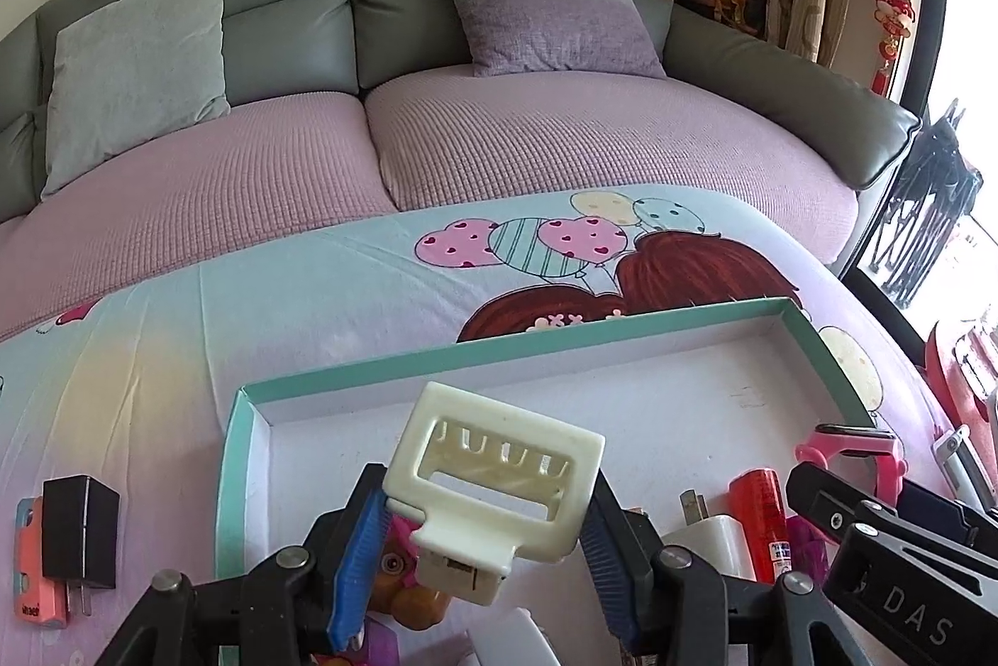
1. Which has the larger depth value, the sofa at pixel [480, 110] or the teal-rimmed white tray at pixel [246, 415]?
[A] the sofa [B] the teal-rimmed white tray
A
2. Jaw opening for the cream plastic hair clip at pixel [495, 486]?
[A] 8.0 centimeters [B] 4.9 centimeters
B
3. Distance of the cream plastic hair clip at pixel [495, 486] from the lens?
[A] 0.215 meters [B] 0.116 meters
B
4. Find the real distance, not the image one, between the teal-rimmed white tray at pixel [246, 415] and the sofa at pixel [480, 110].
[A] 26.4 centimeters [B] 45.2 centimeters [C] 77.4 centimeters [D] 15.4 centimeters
B
